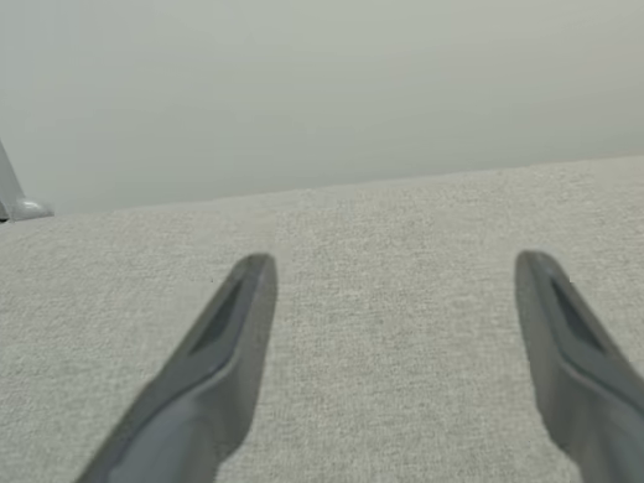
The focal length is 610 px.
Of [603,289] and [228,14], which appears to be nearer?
[603,289]

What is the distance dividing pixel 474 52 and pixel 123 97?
34.2 cm

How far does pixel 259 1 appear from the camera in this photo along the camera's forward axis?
1.768 feet

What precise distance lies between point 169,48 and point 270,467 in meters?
0.458

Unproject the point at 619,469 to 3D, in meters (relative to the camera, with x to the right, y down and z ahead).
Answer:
(0.037, 0.028, 0.072)

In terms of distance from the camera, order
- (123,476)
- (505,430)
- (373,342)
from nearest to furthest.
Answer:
(123,476)
(505,430)
(373,342)

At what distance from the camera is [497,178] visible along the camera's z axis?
37.4 centimetres

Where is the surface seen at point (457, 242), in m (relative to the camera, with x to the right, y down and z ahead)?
(0.071, 0.000, 0.311)

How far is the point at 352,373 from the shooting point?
242 mm

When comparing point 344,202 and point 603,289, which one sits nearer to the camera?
point 603,289

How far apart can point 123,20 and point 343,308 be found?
0.412 metres

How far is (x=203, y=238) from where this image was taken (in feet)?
1.152

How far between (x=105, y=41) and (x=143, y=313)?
37.2cm

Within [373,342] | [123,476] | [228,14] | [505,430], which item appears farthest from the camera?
[228,14]

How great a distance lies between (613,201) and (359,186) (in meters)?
0.152

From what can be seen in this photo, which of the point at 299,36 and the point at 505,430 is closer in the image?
the point at 505,430

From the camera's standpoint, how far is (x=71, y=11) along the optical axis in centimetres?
55.6

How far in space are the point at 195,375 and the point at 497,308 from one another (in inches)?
8.05

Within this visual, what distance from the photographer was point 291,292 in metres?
0.292

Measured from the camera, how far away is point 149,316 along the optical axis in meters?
0.291

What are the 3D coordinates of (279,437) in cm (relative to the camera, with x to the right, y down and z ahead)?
(-1.5, 7.1, 22.2)

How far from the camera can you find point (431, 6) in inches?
20.89

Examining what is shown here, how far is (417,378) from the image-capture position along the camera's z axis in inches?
9.24
